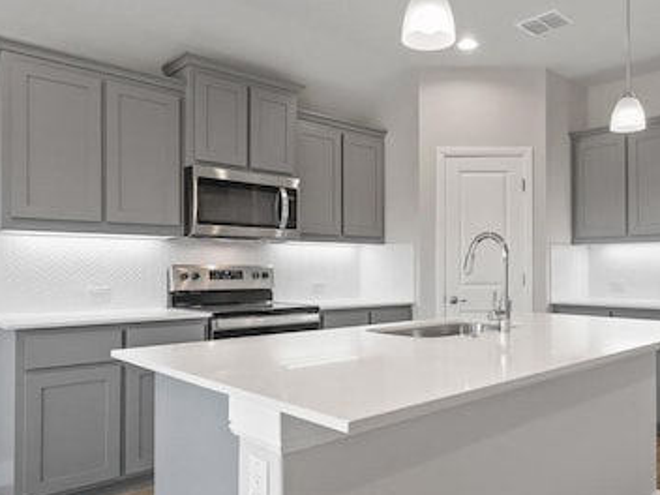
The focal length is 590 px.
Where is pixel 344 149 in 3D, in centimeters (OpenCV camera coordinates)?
(13, -77, 468)

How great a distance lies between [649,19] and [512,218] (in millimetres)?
1646

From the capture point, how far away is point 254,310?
373cm

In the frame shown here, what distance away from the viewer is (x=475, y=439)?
1.73 meters

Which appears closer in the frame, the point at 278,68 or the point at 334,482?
the point at 334,482

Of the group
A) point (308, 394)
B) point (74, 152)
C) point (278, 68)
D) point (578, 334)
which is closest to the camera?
point (308, 394)

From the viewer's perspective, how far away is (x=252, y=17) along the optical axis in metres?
3.79

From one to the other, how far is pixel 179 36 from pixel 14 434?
7.81 ft

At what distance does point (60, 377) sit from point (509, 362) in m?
2.33

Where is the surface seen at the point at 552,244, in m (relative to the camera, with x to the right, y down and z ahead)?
(1.76, -0.02, 4.48)

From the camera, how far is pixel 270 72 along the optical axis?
4.31 meters

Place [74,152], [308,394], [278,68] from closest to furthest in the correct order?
[308,394] → [74,152] → [278,68]

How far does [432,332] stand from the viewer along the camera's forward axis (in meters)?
2.70

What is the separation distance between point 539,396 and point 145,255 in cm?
278

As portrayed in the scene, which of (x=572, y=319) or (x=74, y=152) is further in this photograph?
(x=74, y=152)

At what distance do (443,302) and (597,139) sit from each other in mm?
1810

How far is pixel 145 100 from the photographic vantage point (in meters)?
3.65

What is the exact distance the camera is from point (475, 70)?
454 centimetres

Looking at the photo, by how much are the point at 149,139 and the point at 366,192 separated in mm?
1774

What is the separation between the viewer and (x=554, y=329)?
2.47 meters

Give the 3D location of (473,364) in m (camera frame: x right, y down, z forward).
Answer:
(0.41, 0.34, 1.64)

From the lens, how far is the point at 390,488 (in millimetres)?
1507

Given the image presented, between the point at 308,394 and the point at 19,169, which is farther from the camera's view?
the point at 19,169
